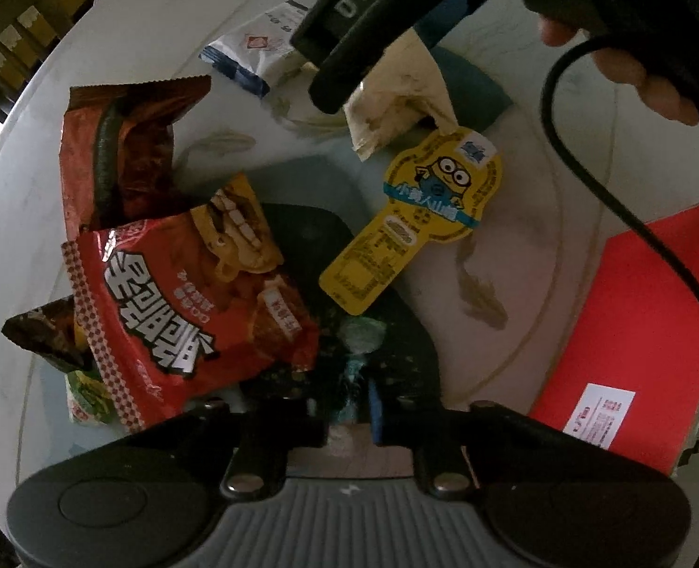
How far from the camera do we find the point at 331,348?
0.16m

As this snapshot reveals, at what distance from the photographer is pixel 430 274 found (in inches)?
6.65

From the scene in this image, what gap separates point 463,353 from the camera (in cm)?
16.6

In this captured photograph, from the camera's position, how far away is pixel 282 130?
0.17 meters

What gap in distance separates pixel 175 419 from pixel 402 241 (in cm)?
11.8

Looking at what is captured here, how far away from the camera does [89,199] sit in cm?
12.4

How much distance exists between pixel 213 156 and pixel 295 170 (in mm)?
47

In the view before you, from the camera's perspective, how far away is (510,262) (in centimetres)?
17.2

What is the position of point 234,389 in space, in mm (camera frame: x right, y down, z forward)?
(-54, 48, 152)

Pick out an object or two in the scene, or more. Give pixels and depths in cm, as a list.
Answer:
- dark packet (349, 354): 16.0 cm

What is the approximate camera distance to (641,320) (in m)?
0.12

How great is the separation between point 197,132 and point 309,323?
12.7 centimetres

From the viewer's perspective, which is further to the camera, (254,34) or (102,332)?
(254,34)

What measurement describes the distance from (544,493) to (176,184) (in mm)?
200

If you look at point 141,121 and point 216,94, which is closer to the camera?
point 141,121

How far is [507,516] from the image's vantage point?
47mm

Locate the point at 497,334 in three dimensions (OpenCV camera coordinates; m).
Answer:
(0.076, 0.025, 0.168)

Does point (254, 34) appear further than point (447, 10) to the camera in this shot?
Yes
